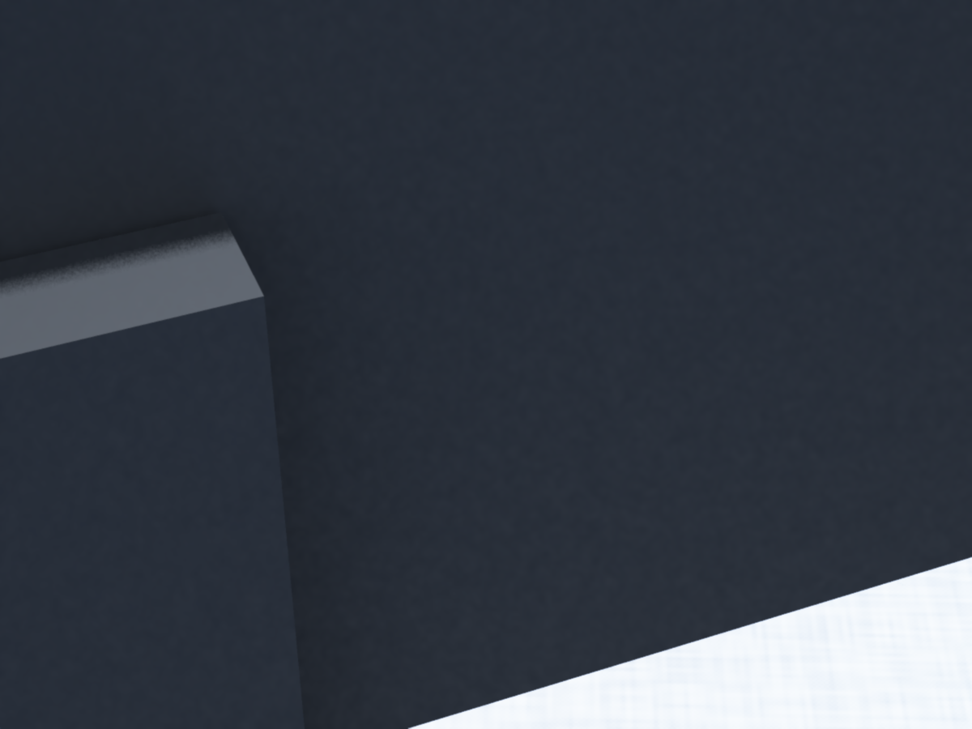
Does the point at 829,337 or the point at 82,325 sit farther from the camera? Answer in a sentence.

Of the point at 829,337 and the point at 82,325, the one sitting further away is the point at 829,337.

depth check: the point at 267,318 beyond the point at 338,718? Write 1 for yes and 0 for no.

0

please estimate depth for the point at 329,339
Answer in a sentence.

The point at 329,339 has a depth from the camera of 0.377 m.

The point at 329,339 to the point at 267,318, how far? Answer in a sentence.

The distance separating the point at 329,339 and the point at 267,318 is roughly 0.014 m.

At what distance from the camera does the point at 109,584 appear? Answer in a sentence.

The image puts the point at 109,584 at a depth of 0.357 m.

